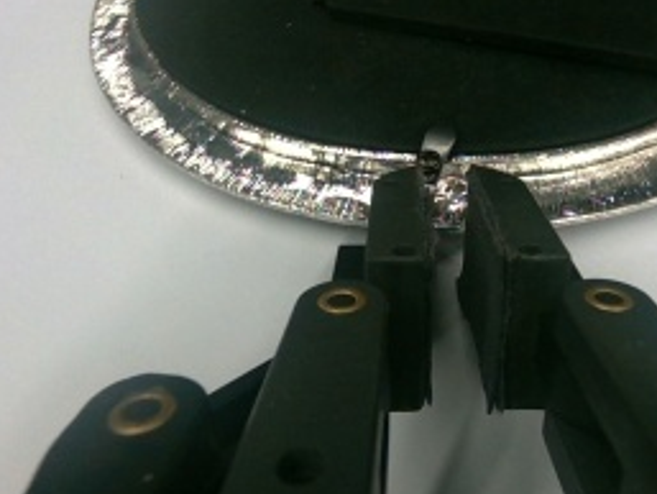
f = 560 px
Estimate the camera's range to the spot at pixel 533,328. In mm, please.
About 68 mm from the camera.
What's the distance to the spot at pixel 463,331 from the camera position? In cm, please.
Its depth is about 10.1 cm.
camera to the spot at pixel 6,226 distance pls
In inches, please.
Its depth is about 5.3 in.
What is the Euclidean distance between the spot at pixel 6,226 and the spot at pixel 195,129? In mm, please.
Straight line: 51 mm.
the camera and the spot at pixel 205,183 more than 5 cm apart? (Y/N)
Y.
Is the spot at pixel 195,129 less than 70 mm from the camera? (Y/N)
N.
